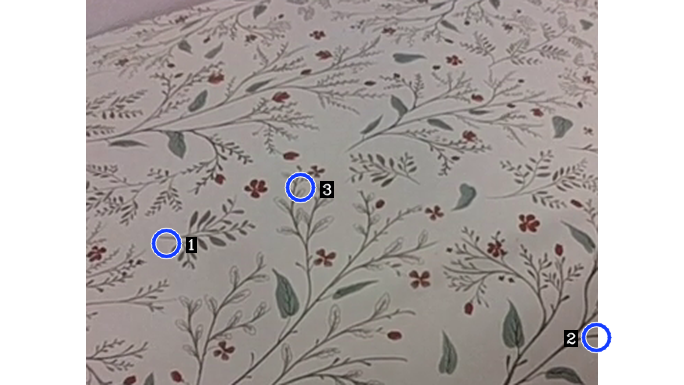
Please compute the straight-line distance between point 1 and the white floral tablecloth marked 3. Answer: That's roughly 103 mm.
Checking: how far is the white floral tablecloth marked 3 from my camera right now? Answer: Looks like 342 mm.
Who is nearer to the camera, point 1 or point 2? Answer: Point 2, it seems.
